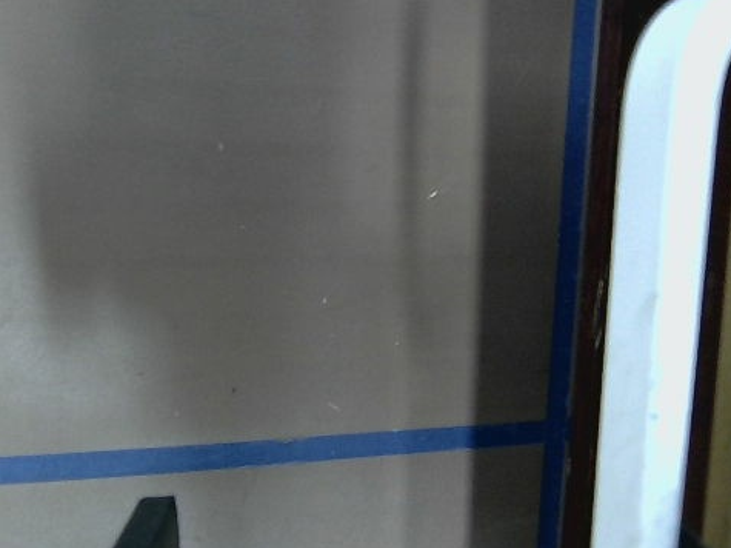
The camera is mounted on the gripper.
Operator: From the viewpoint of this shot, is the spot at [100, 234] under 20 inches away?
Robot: Yes
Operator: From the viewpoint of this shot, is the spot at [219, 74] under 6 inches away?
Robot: No
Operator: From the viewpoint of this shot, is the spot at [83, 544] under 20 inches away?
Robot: Yes
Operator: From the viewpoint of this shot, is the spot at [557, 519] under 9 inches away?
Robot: No
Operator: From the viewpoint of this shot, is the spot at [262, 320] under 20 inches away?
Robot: Yes
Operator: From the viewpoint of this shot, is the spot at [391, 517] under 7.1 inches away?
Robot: No
